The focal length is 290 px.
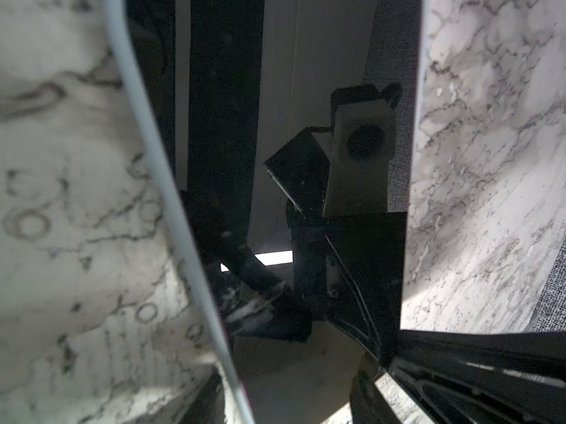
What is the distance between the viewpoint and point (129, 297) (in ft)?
0.23

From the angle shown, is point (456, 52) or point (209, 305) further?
point (456, 52)

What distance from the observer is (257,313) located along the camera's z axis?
86 millimetres

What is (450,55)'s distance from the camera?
12.0 centimetres

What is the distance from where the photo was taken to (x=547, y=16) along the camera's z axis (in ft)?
0.54

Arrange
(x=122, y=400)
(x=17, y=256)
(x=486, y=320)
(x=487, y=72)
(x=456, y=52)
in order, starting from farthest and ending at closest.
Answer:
(x=486, y=320) → (x=487, y=72) → (x=456, y=52) → (x=122, y=400) → (x=17, y=256)

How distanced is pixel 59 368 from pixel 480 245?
24.8 cm

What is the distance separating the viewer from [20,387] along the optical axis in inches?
2.35

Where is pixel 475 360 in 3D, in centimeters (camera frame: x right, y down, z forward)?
(7.9, 5.7, 11.6)

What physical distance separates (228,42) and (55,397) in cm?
8.3

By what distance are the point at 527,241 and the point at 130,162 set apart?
387mm

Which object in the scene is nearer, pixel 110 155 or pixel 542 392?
pixel 110 155

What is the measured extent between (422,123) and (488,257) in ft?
0.57

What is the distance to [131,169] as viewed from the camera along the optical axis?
2.42 inches

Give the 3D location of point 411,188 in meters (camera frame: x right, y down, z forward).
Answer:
(0.058, -0.009, 0.132)

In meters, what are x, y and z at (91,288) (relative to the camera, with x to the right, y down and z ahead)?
(-0.042, 0.016, 0.063)

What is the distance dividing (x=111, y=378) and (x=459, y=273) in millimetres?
218

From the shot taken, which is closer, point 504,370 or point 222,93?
point 222,93

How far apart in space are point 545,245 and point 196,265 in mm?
487

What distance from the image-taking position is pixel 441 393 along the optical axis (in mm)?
115

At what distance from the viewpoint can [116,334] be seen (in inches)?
2.72

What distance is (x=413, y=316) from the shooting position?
0.587 ft

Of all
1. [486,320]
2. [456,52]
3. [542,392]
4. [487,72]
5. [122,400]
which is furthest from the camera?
[486,320]
